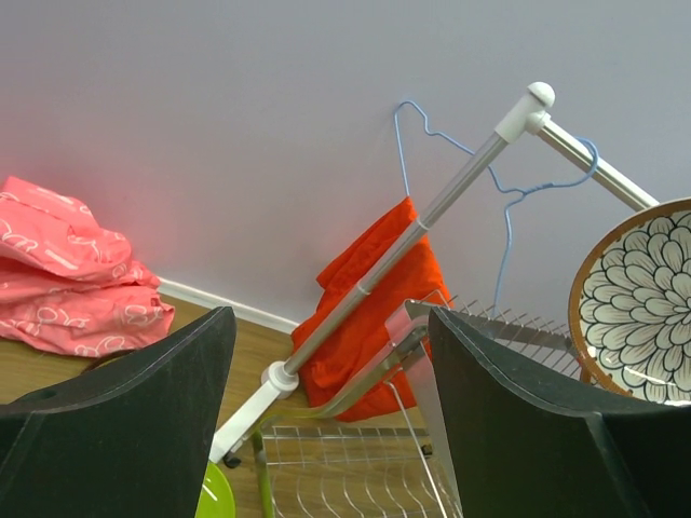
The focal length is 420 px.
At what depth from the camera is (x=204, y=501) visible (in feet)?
1.685

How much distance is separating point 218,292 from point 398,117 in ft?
1.450

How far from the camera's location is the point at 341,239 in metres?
0.735

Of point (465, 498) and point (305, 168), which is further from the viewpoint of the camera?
point (305, 168)

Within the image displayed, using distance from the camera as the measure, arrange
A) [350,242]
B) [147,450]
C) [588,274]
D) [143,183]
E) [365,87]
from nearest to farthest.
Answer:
[147,450]
[588,274]
[365,87]
[143,183]
[350,242]

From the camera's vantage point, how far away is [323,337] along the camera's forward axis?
63.3 centimetres

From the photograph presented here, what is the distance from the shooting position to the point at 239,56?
53.7 centimetres

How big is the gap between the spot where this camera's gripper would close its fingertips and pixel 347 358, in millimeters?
493

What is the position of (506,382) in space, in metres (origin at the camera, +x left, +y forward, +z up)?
(-0.031, 0.082, -0.023)

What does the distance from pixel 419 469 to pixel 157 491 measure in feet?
2.455

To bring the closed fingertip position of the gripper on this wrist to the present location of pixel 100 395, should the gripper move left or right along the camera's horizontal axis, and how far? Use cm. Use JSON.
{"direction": "left", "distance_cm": 3.8}

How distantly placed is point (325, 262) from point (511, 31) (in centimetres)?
45.0

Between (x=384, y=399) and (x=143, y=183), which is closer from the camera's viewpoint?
(x=384, y=399)

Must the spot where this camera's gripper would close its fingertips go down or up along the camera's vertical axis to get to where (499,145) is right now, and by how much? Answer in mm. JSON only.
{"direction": "up", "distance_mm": 147}

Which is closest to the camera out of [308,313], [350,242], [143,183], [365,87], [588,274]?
[588,274]

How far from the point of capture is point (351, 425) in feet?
2.367

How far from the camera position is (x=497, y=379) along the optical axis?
0.084m

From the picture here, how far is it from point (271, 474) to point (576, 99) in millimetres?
701

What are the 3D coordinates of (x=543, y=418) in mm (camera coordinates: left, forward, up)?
(-30, 64, -23)

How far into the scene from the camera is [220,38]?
0.521 metres

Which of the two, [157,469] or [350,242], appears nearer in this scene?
[157,469]

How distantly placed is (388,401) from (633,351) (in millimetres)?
305

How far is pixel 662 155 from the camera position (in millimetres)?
701

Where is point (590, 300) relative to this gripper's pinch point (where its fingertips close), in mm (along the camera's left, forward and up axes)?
(-239, 255, -16)

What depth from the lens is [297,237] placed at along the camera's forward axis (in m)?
0.723

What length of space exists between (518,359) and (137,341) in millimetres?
611

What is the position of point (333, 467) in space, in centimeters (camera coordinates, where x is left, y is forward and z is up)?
(2.4, 65.5, -31.7)
